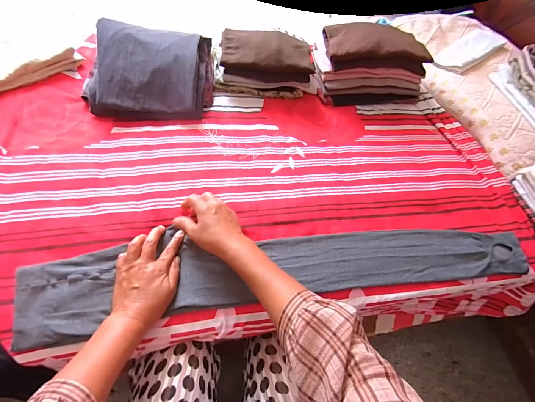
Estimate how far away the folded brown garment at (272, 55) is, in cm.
74.8
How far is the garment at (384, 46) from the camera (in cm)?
76.8
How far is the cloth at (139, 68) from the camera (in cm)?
66.8
